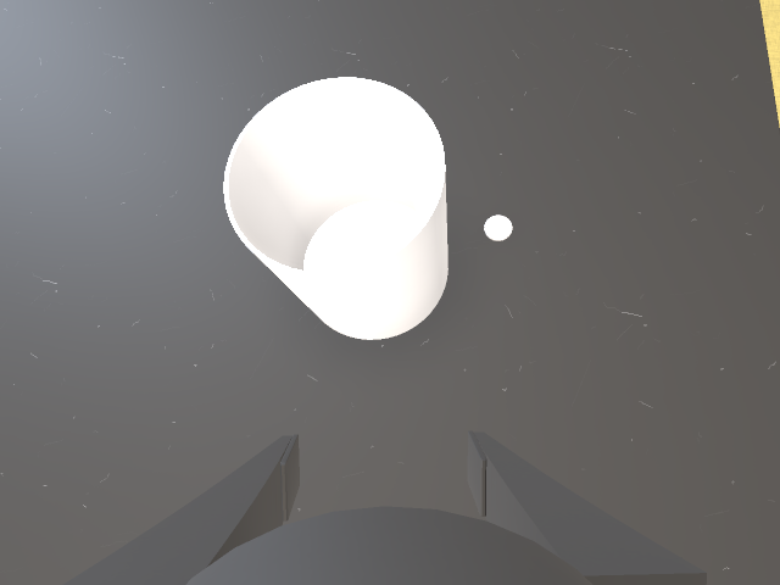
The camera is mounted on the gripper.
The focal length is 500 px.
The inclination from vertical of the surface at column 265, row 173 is 0 degrees.
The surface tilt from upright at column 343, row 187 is 0 degrees.
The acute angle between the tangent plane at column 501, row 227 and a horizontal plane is 0 degrees.
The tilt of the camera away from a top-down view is 19 degrees.
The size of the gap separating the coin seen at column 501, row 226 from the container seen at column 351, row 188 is 3.0 cm.
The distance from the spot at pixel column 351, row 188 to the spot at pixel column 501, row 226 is 10.7 cm.
